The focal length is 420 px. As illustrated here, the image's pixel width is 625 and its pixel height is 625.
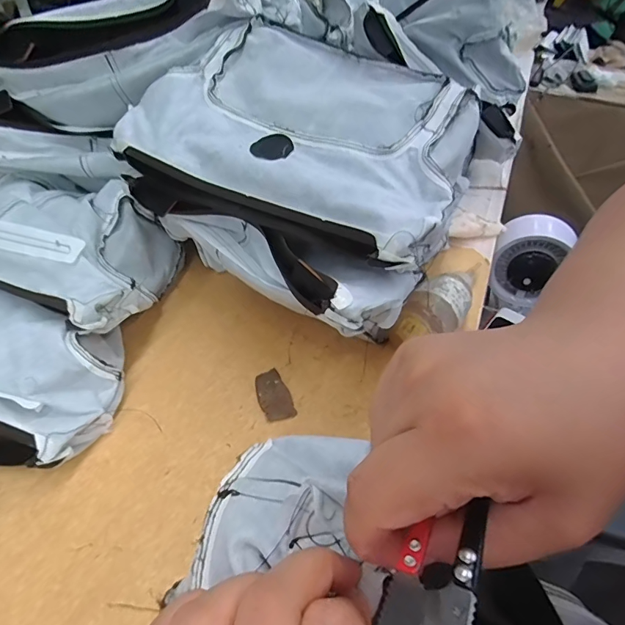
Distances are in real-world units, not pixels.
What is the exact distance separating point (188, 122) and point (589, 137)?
3.806 ft

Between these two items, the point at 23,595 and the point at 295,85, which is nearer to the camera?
the point at 23,595

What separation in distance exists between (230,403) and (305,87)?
0.31 meters

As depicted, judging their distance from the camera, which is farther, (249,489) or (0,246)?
(0,246)

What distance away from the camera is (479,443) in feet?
0.37

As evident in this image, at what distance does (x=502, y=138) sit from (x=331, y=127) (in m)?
0.36

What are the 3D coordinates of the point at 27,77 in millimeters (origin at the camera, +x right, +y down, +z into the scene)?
(-305, -252, 449)

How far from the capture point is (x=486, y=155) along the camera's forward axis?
66.2 centimetres

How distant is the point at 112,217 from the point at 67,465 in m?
0.25

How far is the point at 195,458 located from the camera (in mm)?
361

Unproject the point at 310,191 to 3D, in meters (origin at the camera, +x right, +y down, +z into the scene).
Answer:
(-0.001, -0.098, 0.337)

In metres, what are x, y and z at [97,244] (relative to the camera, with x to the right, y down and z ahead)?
(-0.218, -0.069, 0.427)

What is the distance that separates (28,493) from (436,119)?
46.1 cm

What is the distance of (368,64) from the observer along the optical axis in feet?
1.37

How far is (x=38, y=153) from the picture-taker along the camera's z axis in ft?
1.56

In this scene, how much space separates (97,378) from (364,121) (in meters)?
0.33

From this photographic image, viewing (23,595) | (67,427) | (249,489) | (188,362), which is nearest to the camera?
(249,489)

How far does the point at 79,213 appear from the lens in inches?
17.02

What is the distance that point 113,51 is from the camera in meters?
0.46

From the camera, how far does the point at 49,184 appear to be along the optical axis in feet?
1.73

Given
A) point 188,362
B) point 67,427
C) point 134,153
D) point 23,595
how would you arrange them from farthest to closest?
point 188,362
point 134,153
point 67,427
point 23,595

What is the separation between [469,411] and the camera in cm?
11.6
